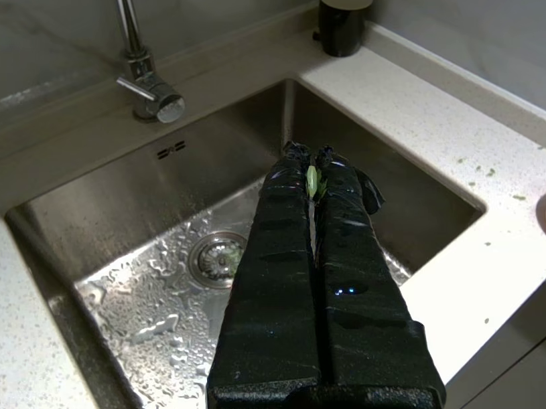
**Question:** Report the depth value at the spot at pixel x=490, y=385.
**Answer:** Looks like 74.4 centimetres.

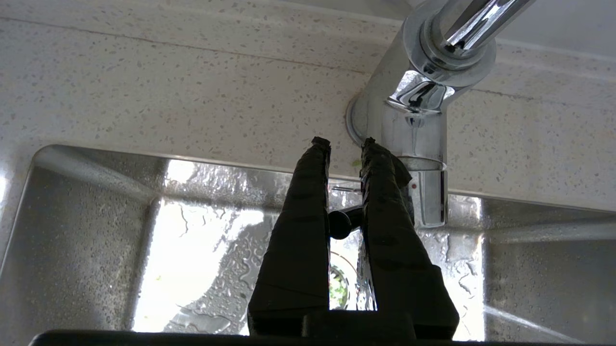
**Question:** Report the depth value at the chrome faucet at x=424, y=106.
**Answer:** Looks like 15.7 centimetres.

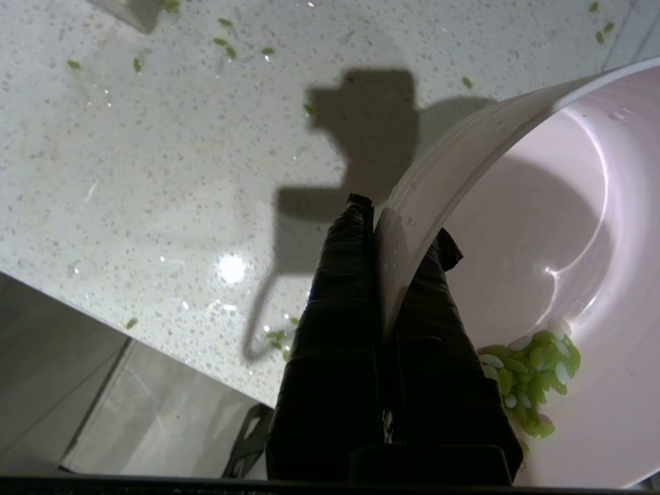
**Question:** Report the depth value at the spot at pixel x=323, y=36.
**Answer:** Looks like 28.6 centimetres.

